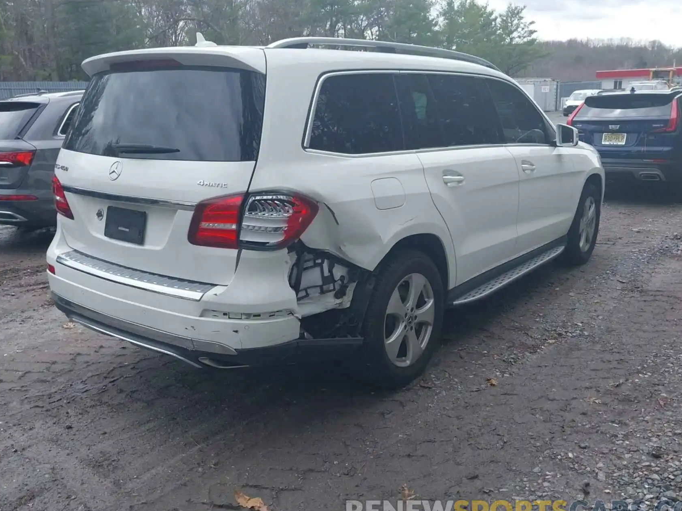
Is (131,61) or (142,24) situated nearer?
(131,61)

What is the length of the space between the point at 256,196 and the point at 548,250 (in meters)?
3.60

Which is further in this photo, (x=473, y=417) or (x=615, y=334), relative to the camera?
(x=615, y=334)

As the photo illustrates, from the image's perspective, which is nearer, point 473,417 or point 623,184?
point 473,417

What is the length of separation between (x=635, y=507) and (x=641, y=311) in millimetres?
2812

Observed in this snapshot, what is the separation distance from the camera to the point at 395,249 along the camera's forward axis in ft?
12.6

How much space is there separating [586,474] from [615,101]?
326 inches

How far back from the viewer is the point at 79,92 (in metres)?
8.13

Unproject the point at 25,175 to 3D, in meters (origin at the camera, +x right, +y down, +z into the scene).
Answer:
(-3.38, -0.86, 7.20)

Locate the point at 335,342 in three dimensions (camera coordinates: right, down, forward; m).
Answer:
(-0.03, 0.46, 3.54)

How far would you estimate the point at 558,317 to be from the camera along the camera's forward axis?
5352 millimetres

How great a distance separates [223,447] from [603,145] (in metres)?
8.39

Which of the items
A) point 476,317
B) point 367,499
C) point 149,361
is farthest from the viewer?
point 476,317

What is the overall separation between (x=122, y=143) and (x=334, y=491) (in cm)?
211

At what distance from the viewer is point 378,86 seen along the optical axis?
3958 millimetres

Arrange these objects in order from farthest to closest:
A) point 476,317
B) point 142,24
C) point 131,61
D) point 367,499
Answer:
point 142,24, point 476,317, point 131,61, point 367,499

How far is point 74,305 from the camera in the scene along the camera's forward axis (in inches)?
150

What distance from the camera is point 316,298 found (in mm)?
3454

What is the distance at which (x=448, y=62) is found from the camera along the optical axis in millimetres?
4707

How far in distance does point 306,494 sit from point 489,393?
1.47m

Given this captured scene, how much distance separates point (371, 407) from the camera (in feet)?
12.9

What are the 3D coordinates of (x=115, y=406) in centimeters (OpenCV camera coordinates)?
(-133, 90, 398)

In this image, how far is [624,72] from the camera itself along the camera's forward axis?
188ft
